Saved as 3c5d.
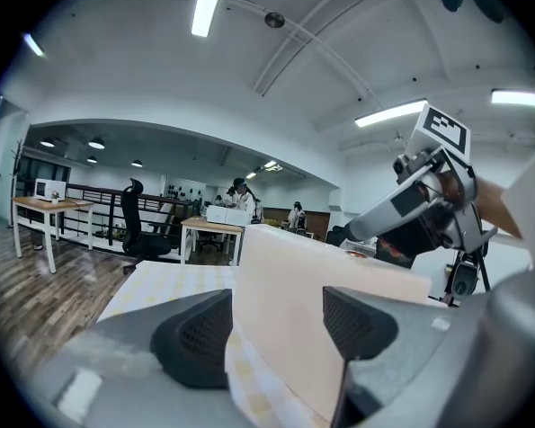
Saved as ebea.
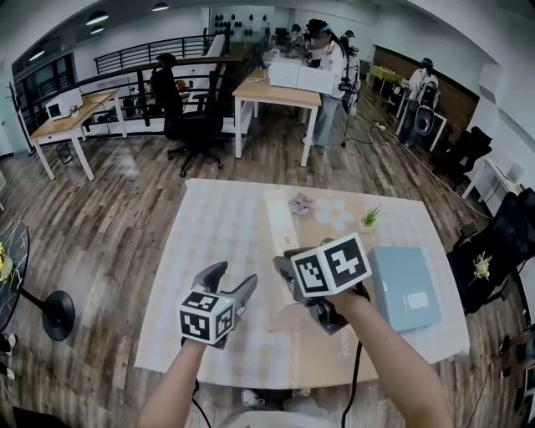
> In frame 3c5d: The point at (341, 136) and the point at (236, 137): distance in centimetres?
About 256 cm.
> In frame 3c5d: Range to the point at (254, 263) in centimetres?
About 25 cm.
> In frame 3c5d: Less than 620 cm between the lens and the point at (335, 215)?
Yes.
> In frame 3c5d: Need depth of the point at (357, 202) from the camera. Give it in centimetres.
About 298 cm.
